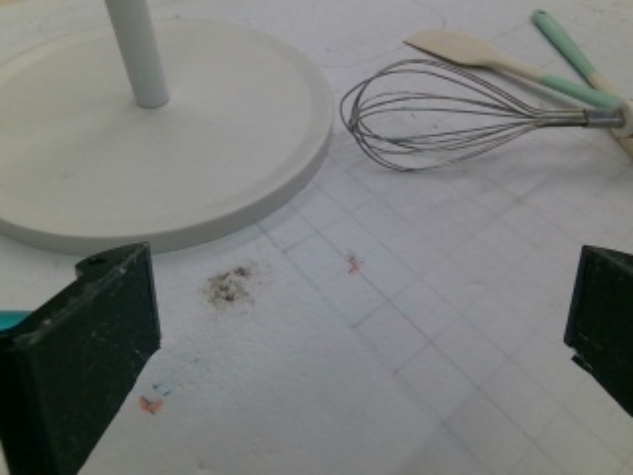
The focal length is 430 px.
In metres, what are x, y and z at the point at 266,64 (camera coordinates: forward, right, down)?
(0.278, -0.033, -0.112)

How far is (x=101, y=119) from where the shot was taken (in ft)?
0.763

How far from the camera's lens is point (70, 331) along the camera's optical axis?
2.48 inches

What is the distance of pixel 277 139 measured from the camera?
23.0cm

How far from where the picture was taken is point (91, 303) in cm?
6.9

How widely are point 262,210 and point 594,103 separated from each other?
0.223m

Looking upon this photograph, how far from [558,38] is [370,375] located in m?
0.321

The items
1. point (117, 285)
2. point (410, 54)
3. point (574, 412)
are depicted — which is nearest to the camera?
point (117, 285)

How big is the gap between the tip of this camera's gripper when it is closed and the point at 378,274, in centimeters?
7.9

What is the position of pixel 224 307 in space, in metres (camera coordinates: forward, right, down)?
(0.176, -0.038, 0.029)

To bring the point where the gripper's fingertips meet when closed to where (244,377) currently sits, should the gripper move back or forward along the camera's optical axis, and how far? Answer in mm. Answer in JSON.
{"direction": "forward", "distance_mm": 44}

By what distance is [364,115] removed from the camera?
0.870ft

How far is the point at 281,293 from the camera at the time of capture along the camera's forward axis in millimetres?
181

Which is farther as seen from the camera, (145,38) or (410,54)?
(410,54)

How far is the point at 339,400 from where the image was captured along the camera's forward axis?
0.505ft

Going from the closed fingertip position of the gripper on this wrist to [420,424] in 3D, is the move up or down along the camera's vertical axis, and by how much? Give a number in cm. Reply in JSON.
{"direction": "down", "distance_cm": 5.8}

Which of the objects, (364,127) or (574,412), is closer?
(574,412)

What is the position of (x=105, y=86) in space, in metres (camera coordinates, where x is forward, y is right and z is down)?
(0.252, -0.124, -0.089)

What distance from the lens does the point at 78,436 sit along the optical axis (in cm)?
6.4

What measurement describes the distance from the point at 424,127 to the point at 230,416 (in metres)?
0.195

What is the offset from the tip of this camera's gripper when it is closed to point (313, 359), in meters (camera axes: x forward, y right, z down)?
(0.050, -0.011, 0.039)

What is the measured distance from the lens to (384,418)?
15.1cm

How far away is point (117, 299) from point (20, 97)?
229 millimetres

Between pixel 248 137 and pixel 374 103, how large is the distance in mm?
92

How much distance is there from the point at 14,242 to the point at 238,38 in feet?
0.636

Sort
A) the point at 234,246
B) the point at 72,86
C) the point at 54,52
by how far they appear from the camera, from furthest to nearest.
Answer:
the point at 54,52 → the point at 72,86 → the point at 234,246

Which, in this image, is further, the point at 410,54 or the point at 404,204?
the point at 410,54
